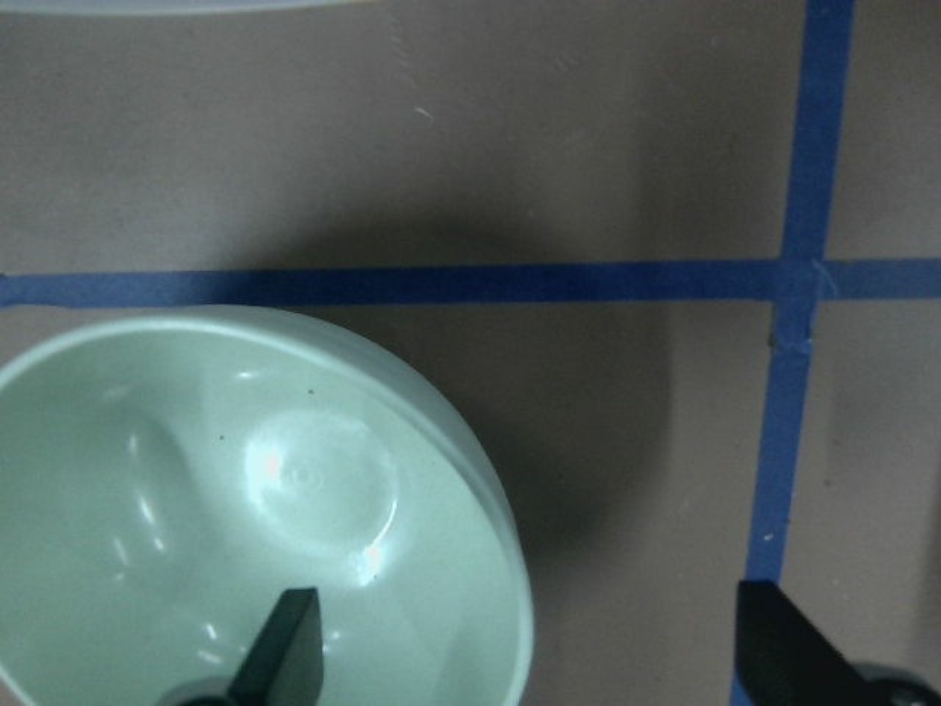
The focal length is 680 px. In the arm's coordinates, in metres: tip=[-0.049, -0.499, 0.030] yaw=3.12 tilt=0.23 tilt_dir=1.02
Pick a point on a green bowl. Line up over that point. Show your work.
Green bowl: at (210, 459)
Where the gripper would land: (524, 601)
Offset right in the picture ≈ -0.090 m
Offset up in the picture ≈ 0.018 m
Picture right, in the arm's axes = (cos(yaw), sin(yaw)) = (cos(3.12), sin(3.12)) = (-1.000, 0.022)
Picture up, in the arm's axes = (-sin(yaw), cos(yaw)) = (-0.022, -1.000)
Move = offset right * picture right + offset up * picture up = -0.090 * (-1.000, 0.022) + 0.018 * (-0.022, -1.000) = (0.090, -0.020) m
New position = tip + move = (-0.049, -0.499) + (0.090, -0.020) = (0.041, -0.519) m
Length of the move = sqrt(0.090^2 + (-0.020)^2) = 0.092 m
Already lined up (within 0.02 m)? 0.092 >= 0.02, so no
